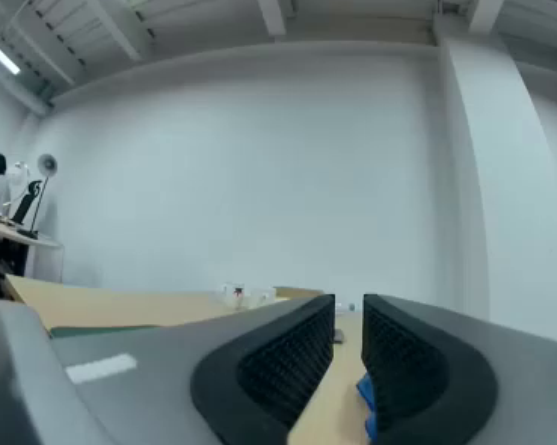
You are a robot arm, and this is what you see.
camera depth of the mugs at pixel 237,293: 87.5cm.
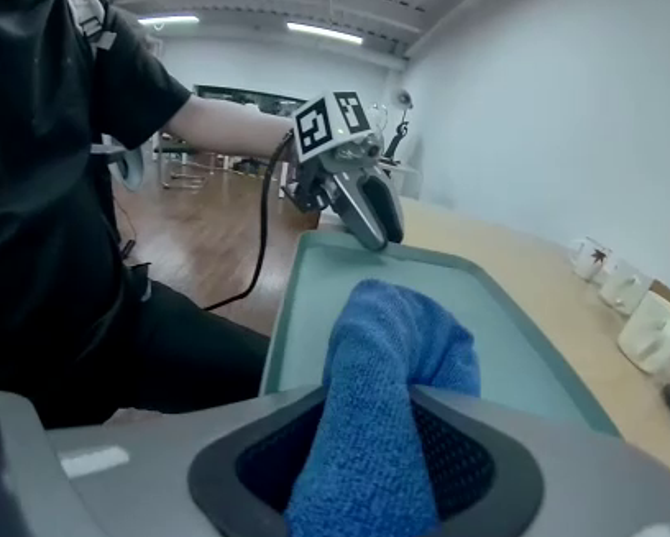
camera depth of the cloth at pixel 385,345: 10.4cm.
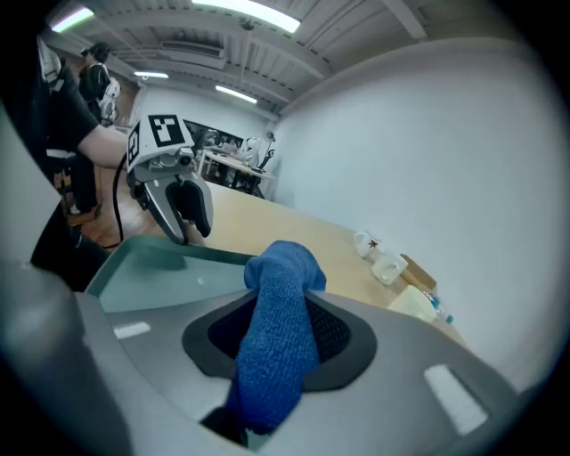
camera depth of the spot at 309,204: 156.6cm.
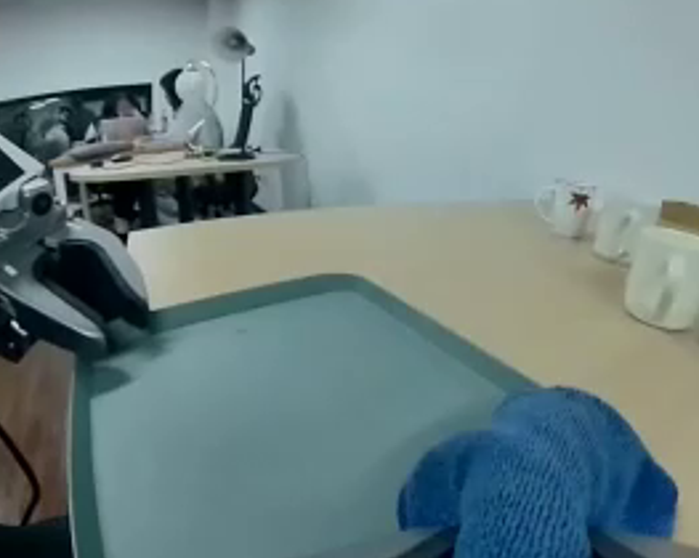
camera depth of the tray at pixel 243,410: 24.0cm.
